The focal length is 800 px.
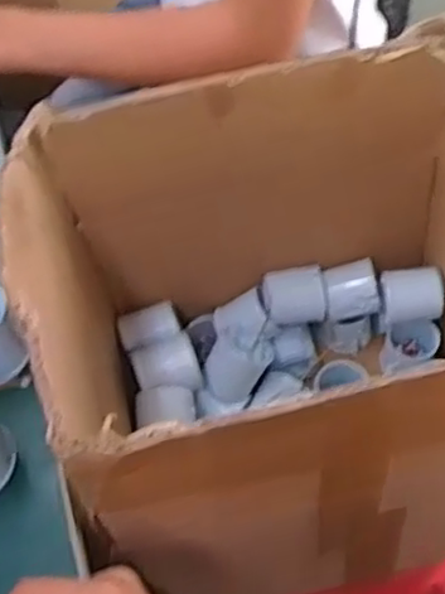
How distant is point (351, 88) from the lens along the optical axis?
602mm

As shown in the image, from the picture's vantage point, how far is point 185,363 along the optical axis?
74.1 cm

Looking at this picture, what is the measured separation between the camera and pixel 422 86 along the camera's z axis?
597mm

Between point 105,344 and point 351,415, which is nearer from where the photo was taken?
point 351,415

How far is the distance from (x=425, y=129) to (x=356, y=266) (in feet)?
0.559

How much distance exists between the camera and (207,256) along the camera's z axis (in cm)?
76.6

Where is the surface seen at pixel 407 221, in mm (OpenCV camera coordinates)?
(179, -73, 756)

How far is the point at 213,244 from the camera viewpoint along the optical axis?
757 millimetres

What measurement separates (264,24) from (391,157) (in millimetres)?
155

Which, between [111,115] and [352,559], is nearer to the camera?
[111,115]

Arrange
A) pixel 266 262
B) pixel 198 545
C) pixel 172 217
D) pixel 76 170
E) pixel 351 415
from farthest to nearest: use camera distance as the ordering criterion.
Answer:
pixel 266 262 > pixel 172 217 > pixel 76 170 > pixel 198 545 > pixel 351 415

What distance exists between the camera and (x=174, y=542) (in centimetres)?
53.7

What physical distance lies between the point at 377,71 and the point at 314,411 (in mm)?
281

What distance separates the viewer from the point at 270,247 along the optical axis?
0.775 meters

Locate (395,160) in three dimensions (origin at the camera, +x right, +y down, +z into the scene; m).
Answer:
(0.153, -0.120, 0.697)

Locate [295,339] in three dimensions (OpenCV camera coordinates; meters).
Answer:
(0.075, 0.044, 0.807)

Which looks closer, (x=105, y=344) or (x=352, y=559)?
(x=352, y=559)

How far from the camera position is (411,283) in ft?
2.491

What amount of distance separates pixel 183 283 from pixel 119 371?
0.107 m

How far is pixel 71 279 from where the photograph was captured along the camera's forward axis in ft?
2.048

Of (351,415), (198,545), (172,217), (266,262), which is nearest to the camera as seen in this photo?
(351,415)

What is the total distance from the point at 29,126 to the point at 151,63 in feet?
0.525

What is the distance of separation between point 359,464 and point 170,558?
5.90 inches
